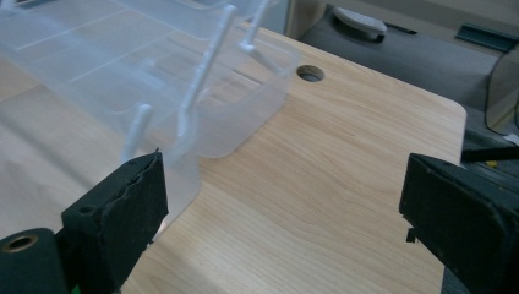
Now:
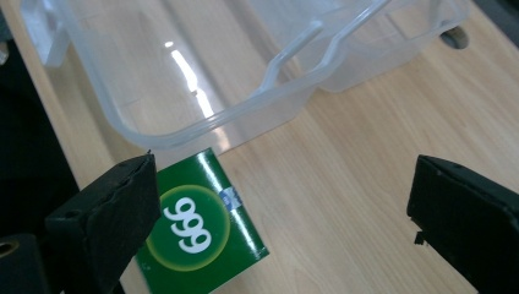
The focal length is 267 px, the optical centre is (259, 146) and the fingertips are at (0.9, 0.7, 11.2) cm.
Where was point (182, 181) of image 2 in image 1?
out of view
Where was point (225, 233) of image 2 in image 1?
out of view
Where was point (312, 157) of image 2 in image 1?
[229, 224]
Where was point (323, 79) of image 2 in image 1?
[187, 148]
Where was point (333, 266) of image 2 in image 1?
out of view
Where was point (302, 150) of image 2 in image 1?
[216, 222]
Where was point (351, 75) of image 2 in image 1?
[233, 133]
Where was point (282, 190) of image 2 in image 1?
[209, 274]
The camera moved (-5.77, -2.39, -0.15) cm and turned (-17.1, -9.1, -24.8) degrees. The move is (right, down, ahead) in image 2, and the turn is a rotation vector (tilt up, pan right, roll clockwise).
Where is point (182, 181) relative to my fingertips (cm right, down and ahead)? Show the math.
Match in image 1: out of view, so can't triangulate
Depth ≈ 18.2 cm
Right of the camera = (x - centre x) × depth / focal length = (182 - 259) × 18.2 / 267 = -5.2 cm
Down from the camera = (y - centre y) × depth / focal length = (181 - 146) × 18.2 / 267 = 2.4 cm
From the fingertips = (right, down, depth) - fingertips = (-5.2, 2.4, 18.2) - (0.9, 0.7, 11.2) = (-6.1, 1.7, 7.0) cm
Between the fingers? no
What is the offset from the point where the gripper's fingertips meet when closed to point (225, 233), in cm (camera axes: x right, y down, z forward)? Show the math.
Match in image 1: out of view, so can't triangulate
Depth ≈ 17.5 cm
Right of the camera = (x - centre x) × depth / focal length = (225 - 259) × 17.5 / 267 = -2.2 cm
Down from the camera = (y - centre y) × depth / focal length = (233 - 146) × 17.5 / 267 = 5.7 cm
From the fingertips = (right, down, depth) - fingertips = (-2.2, 5.7, 17.5) - (0.9, 0.7, 11.2) = (-3.1, 5.0, 6.3) cm
Between the fingers? no
